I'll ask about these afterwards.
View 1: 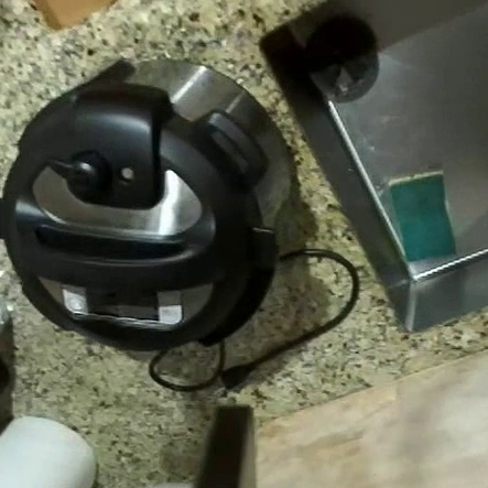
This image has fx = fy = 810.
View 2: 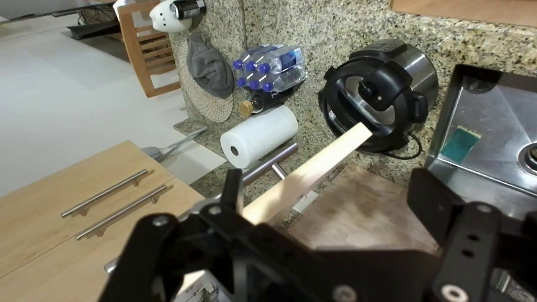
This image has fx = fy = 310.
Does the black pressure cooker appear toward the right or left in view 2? Right
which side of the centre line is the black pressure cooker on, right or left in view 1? Left
